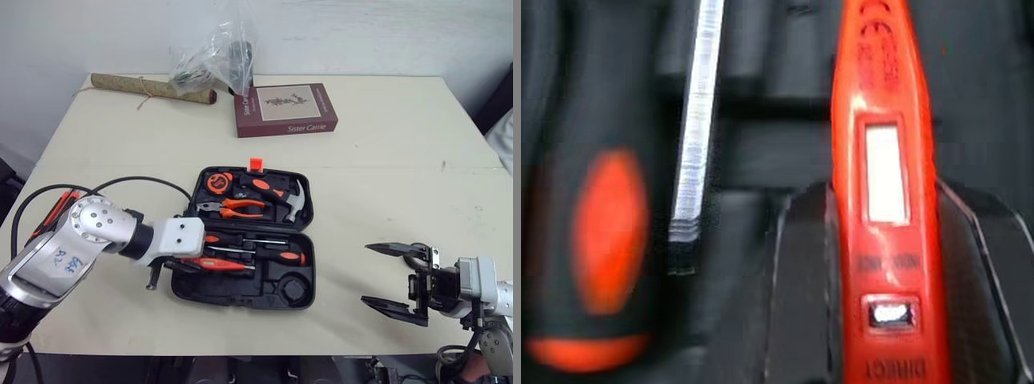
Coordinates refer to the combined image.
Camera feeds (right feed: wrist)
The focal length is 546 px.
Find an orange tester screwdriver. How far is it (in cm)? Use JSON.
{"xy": [882, 180], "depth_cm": 9.1}
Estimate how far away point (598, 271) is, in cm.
11.7
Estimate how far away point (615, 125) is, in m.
0.125
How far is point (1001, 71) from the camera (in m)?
0.143
